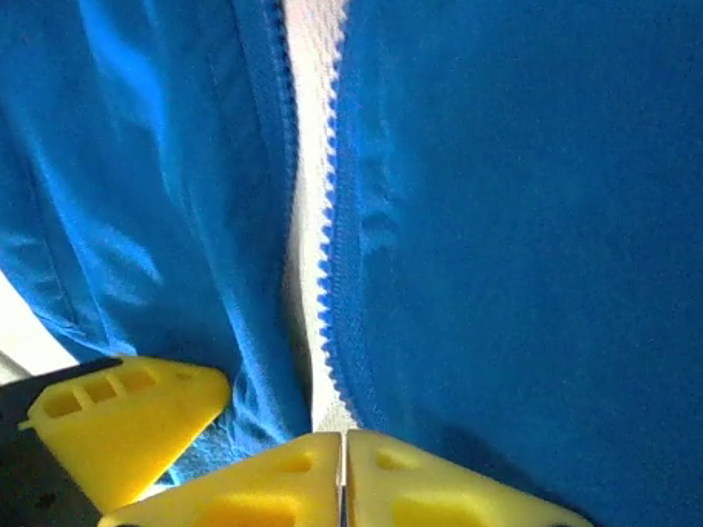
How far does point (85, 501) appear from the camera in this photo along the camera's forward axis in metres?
0.182

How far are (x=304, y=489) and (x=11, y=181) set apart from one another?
17.5 cm

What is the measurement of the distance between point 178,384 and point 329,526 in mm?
138

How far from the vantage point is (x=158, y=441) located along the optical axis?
0.191 m

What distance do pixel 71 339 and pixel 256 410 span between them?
0.292 feet

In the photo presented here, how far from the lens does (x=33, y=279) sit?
0.218 meters

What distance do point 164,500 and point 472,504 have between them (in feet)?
0.118

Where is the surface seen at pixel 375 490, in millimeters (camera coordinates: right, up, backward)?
(3, -27, -73)

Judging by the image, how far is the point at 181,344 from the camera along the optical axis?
0.198m

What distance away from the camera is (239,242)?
14.1cm

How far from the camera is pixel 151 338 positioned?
0.201 metres

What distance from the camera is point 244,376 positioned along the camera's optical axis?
0.193 meters

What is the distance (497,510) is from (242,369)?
13.4cm

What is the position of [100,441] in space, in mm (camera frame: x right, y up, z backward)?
(-75, -53, -180)

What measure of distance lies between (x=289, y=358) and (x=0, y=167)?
119 millimetres

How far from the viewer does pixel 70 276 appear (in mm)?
214

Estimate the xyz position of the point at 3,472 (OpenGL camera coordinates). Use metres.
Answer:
(-0.097, -0.058, -0.166)

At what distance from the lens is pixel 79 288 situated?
0.214 metres
